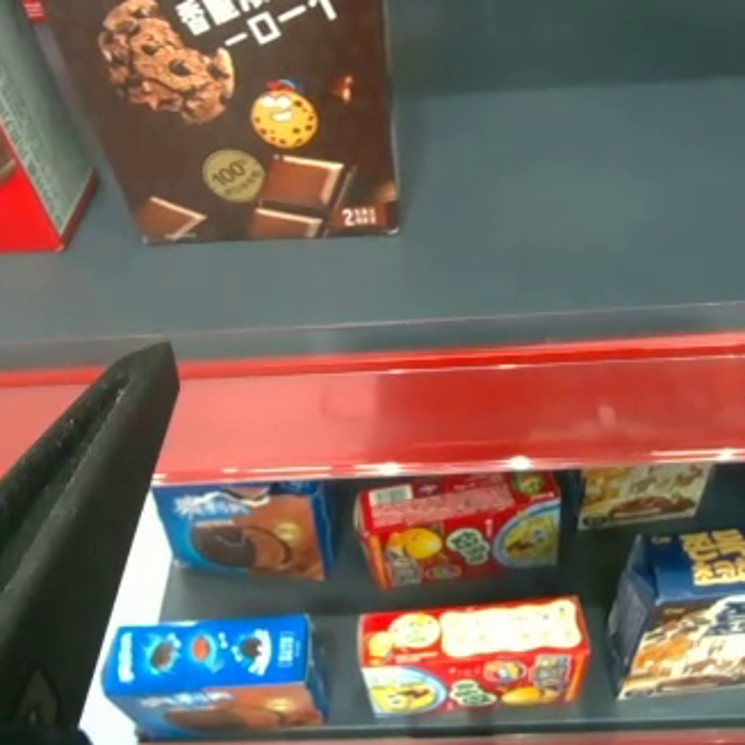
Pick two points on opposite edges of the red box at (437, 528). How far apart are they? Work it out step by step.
Real size ≈ 14.2 cm
Edges: (360, 538), (559, 513)
Apparent size = √((559 - 360)² + (538 - 513)²) = 201 px
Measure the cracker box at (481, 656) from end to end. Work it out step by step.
Real size ≈ 14.1 cm
Edges: (360, 667), (587, 648)
Apparent size = √((587 - 360)² + (667 - 648)²) = 228 px
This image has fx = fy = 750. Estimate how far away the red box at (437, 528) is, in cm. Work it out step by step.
Distance from the camera = focal length · real size / apparent size = 750 · 14.2 / 201 = 53.0 cm
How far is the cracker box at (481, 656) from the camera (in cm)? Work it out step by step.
Distance from the camera = focal length · real size / apparent size = 750 · 14.1 / 228 = 46.4 cm
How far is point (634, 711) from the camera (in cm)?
49.2
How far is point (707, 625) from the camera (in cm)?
42.9
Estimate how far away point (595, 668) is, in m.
0.510
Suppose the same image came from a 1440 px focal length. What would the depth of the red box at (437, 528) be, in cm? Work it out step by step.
Distance from the camera = focal length · real size / apparent size = 1440 · 14.2 / 201 = 101.7 cm
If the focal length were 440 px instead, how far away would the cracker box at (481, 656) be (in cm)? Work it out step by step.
Distance from the camera = focal length · real size / apparent size = 440 · 14.1 / 228 = 27.2 cm
